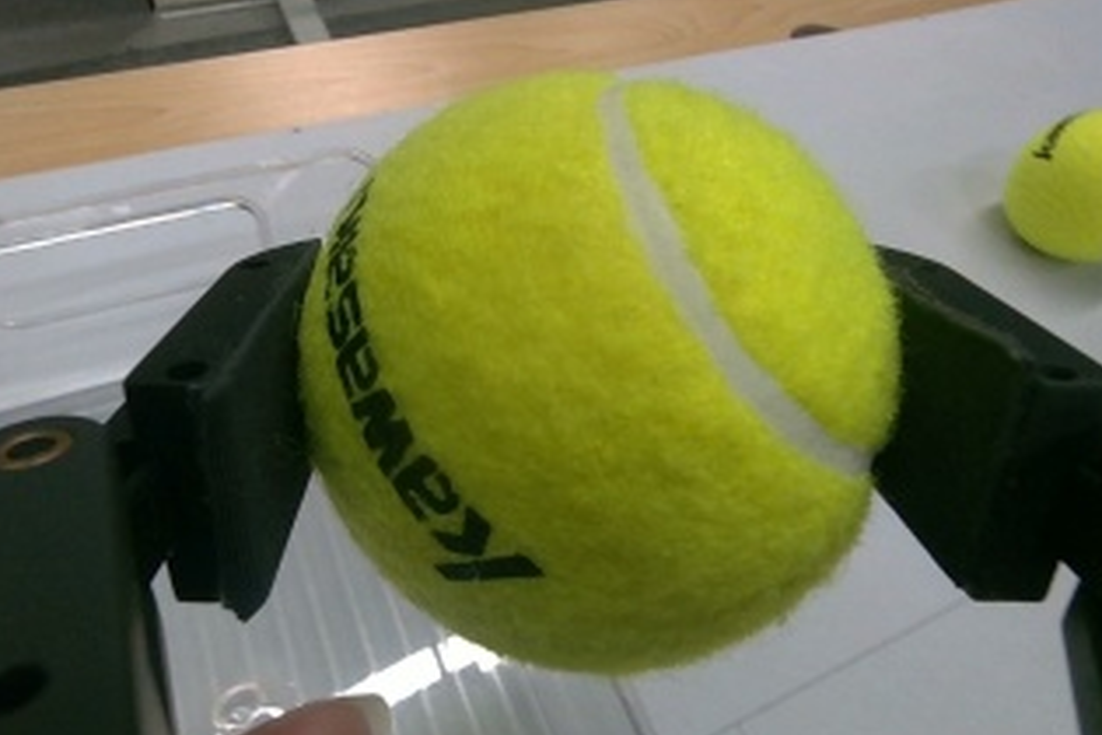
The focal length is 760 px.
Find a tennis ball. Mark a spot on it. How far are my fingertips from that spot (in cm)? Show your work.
Where the fingertips would meet: at (565, 327), depth: about 10.8 cm
Tennis ball: at (599, 316), depth: about 7.0 cm
Forward = object depth - fingertip depth = 7.0 - 10.8 = -3.8 cm
Right of the fingertips: about 0.2 cm
Down from the fingertips: about 0.1 cm
Total distance = sqrt(forward^2 + right^2 + down^2) = sqrt((-3.8)^2 + 0.2^2 + 0.1^2) = 3.8 cm
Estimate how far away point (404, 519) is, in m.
0.08
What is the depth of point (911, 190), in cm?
37.7
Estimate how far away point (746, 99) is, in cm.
40.9
